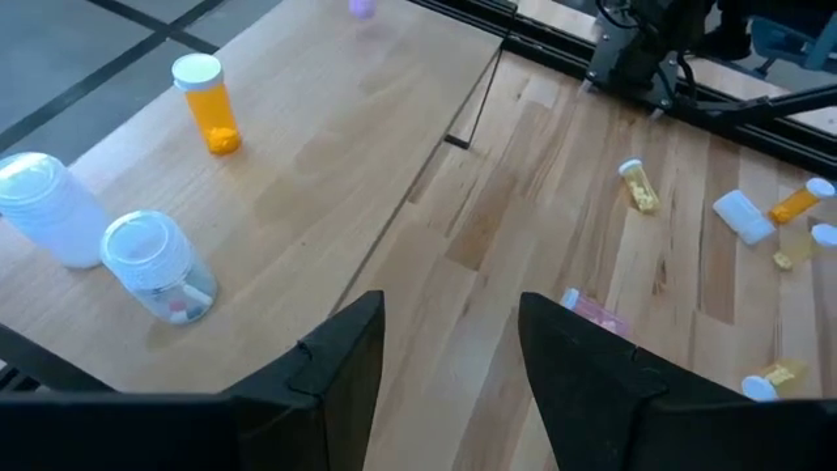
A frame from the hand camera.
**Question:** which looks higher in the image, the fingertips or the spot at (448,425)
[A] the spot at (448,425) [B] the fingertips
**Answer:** [B] the fingertips

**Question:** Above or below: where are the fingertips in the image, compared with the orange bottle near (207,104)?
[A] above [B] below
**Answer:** [B] below

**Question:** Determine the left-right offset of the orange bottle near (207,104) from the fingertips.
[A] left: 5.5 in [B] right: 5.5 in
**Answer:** [A] left: 5.5 in

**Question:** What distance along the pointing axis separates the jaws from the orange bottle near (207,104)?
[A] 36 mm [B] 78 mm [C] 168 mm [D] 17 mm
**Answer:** [C] 168 mm

